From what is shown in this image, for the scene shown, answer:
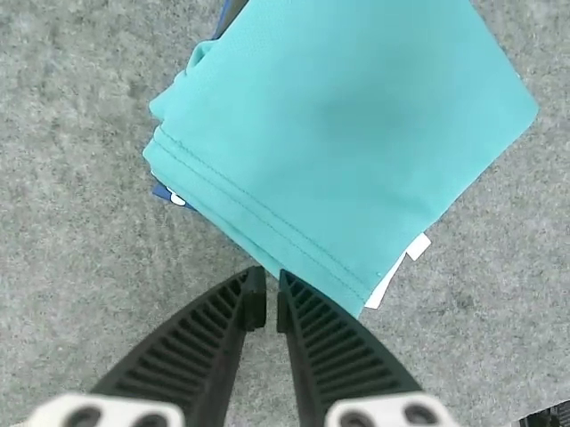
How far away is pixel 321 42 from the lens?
190 millimetres

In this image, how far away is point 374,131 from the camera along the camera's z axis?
200mm

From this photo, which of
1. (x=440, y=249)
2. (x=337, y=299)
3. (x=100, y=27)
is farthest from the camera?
(x=440, y=249)

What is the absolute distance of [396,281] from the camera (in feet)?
0.967

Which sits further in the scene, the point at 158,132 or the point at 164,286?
the point at 164,286

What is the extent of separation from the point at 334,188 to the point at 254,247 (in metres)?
0.052

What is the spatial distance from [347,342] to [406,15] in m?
0.161

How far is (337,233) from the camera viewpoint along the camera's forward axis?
202mm

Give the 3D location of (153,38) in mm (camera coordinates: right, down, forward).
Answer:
(-87, -109, 251)

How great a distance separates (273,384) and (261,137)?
184mm

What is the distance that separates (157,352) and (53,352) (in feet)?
0.722

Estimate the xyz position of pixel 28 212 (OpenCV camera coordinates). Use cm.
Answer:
(-16.7, -0.1, 25.3)

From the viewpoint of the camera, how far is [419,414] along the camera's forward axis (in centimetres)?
7.7

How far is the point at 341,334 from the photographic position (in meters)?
0.103

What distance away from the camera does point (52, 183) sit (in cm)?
25.3

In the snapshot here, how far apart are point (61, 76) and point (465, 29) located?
0.754 feet

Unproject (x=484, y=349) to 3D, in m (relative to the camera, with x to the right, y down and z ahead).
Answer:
(0.146, 0.104, 0.309)

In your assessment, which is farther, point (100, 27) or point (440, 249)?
point (440, 249)

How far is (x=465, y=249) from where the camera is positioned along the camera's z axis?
0.982 ft

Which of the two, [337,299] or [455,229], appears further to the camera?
[455,229]

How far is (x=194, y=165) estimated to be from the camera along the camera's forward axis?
0.203 meters

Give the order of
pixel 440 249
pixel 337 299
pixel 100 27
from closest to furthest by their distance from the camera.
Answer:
1. pixel 337 299
2. pixel 100 27
3. pixel 440 249

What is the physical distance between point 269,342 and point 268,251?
0.106 metres
